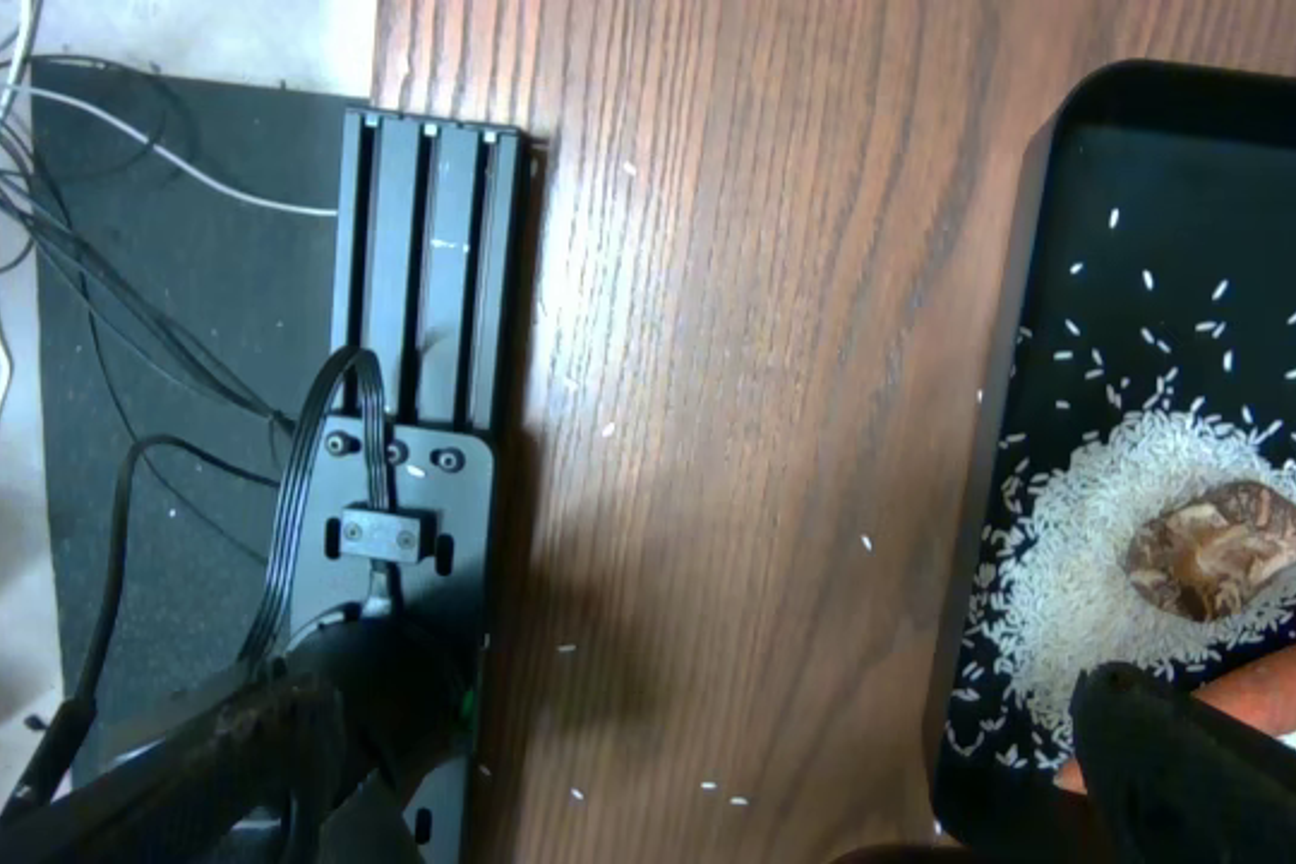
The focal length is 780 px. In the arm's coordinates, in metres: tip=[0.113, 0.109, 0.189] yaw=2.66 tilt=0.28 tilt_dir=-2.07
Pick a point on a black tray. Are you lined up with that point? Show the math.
Black tray: at (1287, 183)
Spot straight below the gripper: (703, 429)
Error right in the picture ≈ 0.204 m
Error up in the picture ≈ 0.092 m
Picture right, in the arm's axes = (cos(yaw), sin(yaw)) = (cos(2.66), sin(2.66)) = (-0.886, 0.463)
Picture up, in the arm's axes = (-sin(yaw), cos(yaw)) = (-0.463, -0.886)
Move = error right × picture right + error up × picture up = 0.204 × (-0.886, 0.463) + 0.092 × (-0.463, -0.886) = (-0.223, 0.013) m
Target = tip + move = (0.113, 0.109) + (-0.223, 0.013) = (-0.110, 0.122) m
Length of the move = √((-0.223)² + 0.013²) = 0.223 m
Lined up (within 0.02 m)? 0.223 ≥ 0.02, so no
